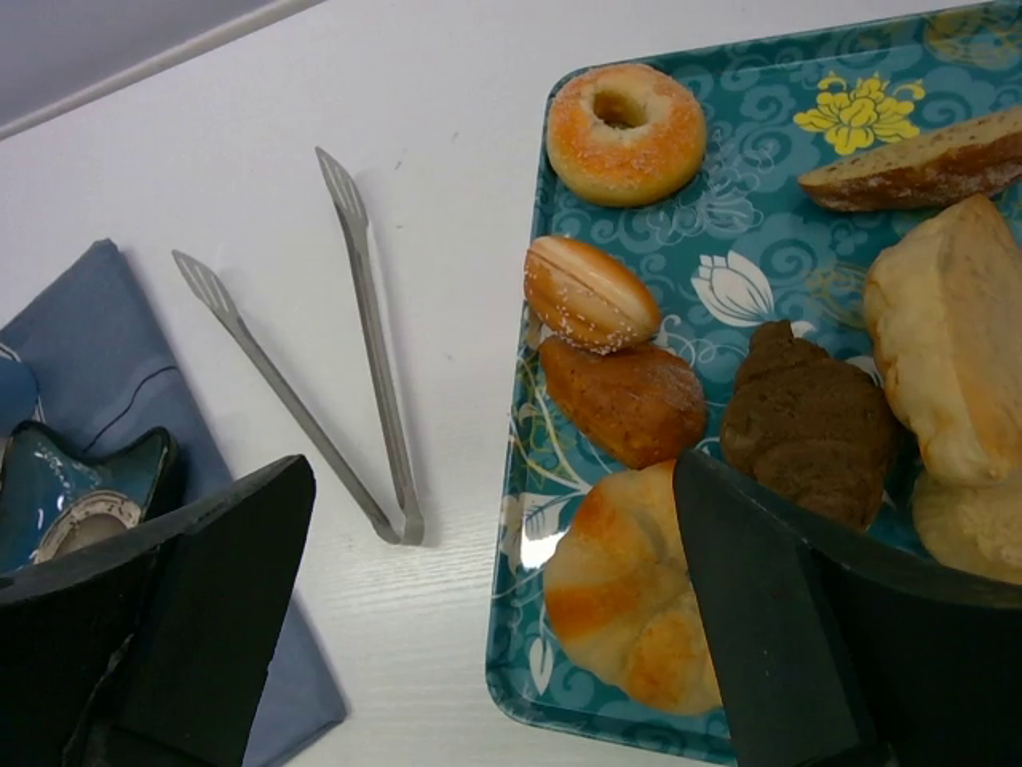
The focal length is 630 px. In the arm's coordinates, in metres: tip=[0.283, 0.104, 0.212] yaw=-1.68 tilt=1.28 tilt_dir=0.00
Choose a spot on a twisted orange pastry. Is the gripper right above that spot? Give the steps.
Twisted orange pastry: at (631, 582)
Where the gripper would land: (613, 545)
Offset right in the image ≈ 0.007 m
Offset up in the image ≈ -0.015 m
Image right, in the arm's axes = (cos(yaw), sin(yaw)) = (cos(-1.68), sin(-1.68)) = (-0.109, -0.994)
Image up, in the arm's axes = (-sin(yaw), cos(yaw)) = (0.994, -0.109)
Move = offset right × image right + offset up × image up = 0.007 × (-0.109, -0.994) + (-0.015) × (0.994, -0.109) = (-0.016, -0.005) m
Target = tip + move = (0.283, 0.104) + (-0.016, -0.005) = (0.267, 0.099) m
Length of the move = √((-0.016)² + (-0.005)²) = 0.017 m
Lined up (within 0.02 m)? 0.017 < 0.02, so yes
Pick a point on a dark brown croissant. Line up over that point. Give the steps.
Dark brown croissant: at (808, 425)
Where the gripper would land: (613, 545)
Offset right in the image ≈ 0.083 m
Offset up in the image ≈ 0.040 m
Image right, in the arm's axes = (cos(yaw), sin(yaw)) = (cos(-1.68), sin(-1.68)) = (-0.109, -0.994)
Image up, in the arm's axes = (-sin(yaw), cos(yaw)) = (0.994, -0.109)
Move = offset right × image right + offset up × image up = 0.083 × (-0.109, -0.994) + 0.040 × (0.994, -0.109) = (0.031, -0.087) m
Target = tip + move = (0.283, 0.104) + (0.031, -0.087) = (0.314, 0.017) m
Length of the move = √(0.031² + (-0.087)²) = 0.092 m
Already lined up (within 0.02 m)? 0.092 ≥ 0.02, so no
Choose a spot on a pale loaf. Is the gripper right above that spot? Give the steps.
Pale loaf: at (949, 344)
Where the gripper would land: (613, 545)
Offset right in the image ≈ 0.131 m
Offset up in the image ≈ 0.057 m
Image right, in the arm's axes = (cos(yaw), sin(yaw)) = (cos(-1.68), sin(-1.68)) = (-0.109, -0.994)
Image up, in the arm's axes = (-sin(yaw), cos(yaw)) = (0.994, -0.109)
Move = offset right × image right + offset up × image up = 0.131 × (-0.109, -0.994) + 0.057 × (0.994, -0.109) = (0.042, -0.136) m
Target = tip + move = (0.283, 0.104) + (0.042, -0.136) = (0.325, -0.032) m
Length of the move = √(0.042² + (-0.136)²) = 0.142 m
Lined up (within 0.02 m)? 0.142 ≥ 0.02, so no
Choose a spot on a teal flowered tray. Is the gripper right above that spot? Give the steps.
Teal flowered tray: at (752, 272)
Where the gripper would land: (613, 545)
Offset right in the image ≈ 0.076 m
Offset up in the image ≈ 0.139 m
Image right, in the arm's axes = (cos(yaw), sin(yaw)) = (cos(-1.68), sin(-1.68)) = (-0.109, -0.994)
Image up, in the arm's axes = (-sin(yaw), cos(yaw)) = (0.994, -0.109)
Move = offset right × image right + offset up × image up = 0.076 × (-0.109, -0.994) + 0.139 × (0.994, -0.109) = (0.130, -0.091) m
Target = tip + move = (0.283, 0.104) + (0.130, -0.091) = (0.413, 0.013) m
Length of the move = √(0.130² + (-0.091)²) = 0.159 m
Lined up (within 0.02 m)? 0.159 ≥ 0.02, so no
